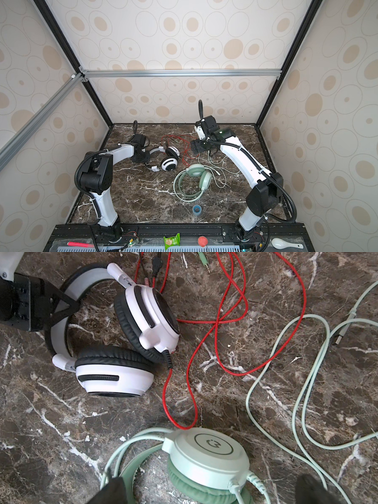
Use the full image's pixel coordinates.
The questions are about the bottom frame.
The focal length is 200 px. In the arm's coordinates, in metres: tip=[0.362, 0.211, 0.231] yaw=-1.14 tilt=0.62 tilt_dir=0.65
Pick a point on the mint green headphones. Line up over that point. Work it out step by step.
Mint green headphones: pixel (205, 474)
Spot straight below the gripper: (231, 426)
Gap right in the picture ≈ -0.023 m
Gap up in the picture ≈ -0.034 m
Picture right, in the arm's axes = (cos(yaw), sin(yaw)) = (cos(-1.14), sin(-1.14)) = (0.418, -0.909)
Picture up, in the arm's axes = (-sin(yaw), cos(yaw)) = (0.909, 0.418)
Move = gap right × picture right + gap up × picture up = -0.023 × (0.418, -0.909) + (-0.034) × (0.909, 0.418) = (-0.041, 0.007) m
Target = tip + move = (0.362, 0.211) + (-0.041, 0.007) = (0.321, 0.218) m
Length of the move = √((-0.041)² + 0.007²) = 0.042 m
Lined up before the move (within 0.02 m)? 0.042 ≥ 0.02, so no
